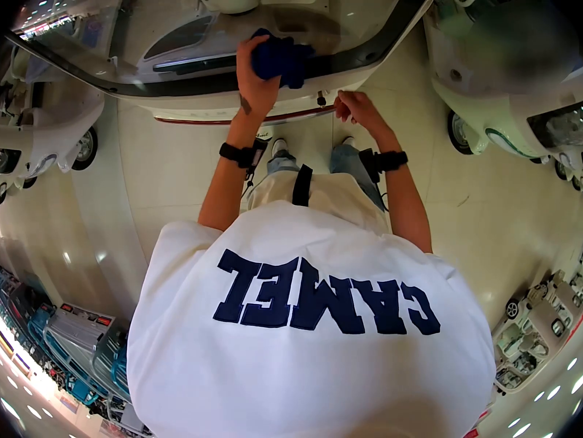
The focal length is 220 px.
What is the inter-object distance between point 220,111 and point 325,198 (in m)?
0.397

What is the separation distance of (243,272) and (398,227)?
1.027 feet

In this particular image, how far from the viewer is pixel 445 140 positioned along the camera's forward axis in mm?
1394

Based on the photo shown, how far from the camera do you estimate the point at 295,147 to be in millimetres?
1468

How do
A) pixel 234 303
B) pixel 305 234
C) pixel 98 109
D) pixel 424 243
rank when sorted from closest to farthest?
pixel 234 303 → pixel 305 234 → pixel 424 243 → pixel 98 109

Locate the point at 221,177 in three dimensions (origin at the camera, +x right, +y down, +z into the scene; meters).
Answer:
(-0.118, -0.070, 0.363)

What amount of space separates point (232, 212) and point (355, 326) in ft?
0.915

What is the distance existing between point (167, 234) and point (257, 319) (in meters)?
0.239

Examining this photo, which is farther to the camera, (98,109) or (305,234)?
(98,109)

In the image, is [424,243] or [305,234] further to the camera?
[424,243]

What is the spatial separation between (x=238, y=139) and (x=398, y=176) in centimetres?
29.8

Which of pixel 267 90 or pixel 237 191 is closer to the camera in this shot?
pixel 267 90

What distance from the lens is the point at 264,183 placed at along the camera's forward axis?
1.641ft

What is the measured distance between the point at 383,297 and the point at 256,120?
31.8cm

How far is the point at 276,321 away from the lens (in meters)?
0.190

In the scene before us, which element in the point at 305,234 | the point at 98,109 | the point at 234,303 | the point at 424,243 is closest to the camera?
the point at 234,303

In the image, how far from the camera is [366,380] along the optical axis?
142 millimetres

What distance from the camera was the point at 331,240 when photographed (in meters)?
0.292

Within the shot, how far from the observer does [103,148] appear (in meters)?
1.338

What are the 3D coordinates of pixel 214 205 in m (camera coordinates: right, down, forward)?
(-0.133, -0.023, 0.371)

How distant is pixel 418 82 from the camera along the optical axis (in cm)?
107.6

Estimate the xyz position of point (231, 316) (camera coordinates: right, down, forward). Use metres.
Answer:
(-0.059, 0.097, 0.202)

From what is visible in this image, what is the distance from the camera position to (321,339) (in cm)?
17.5
